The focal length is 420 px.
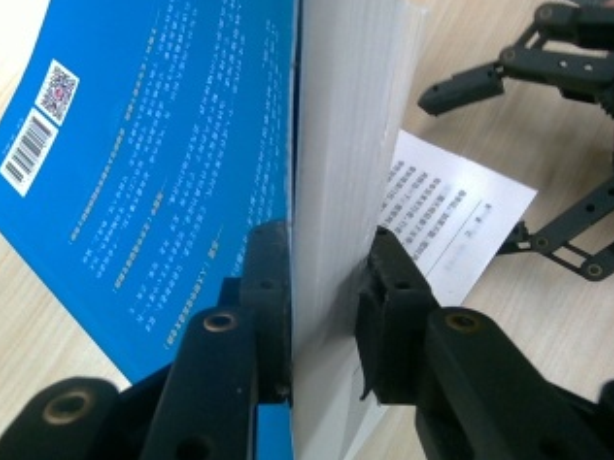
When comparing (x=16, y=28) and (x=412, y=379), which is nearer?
(x=412, y=379)

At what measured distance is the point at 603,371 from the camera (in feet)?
0.81

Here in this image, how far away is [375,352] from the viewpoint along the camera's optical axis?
8.1 centimetres

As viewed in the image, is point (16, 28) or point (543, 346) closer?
point (543, 346)

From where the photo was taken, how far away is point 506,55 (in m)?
0.22

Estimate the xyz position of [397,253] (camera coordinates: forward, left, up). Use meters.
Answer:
(0.095, -0.020, -0.005)

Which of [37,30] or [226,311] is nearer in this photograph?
[226,311]

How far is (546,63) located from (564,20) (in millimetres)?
19

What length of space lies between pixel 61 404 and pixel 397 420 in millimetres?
216

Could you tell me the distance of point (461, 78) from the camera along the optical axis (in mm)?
228

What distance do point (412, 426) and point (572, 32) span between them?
21.4 cm

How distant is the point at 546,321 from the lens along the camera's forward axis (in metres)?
0.25

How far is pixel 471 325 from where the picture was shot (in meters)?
0.07

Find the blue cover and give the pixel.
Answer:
(158, 162)

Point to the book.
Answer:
[341,142]

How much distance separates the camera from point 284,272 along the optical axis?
8.7 cm

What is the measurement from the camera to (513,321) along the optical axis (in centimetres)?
24.9

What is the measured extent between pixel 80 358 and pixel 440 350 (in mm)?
230

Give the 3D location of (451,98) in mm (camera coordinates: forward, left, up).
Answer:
(235, -78, 72)
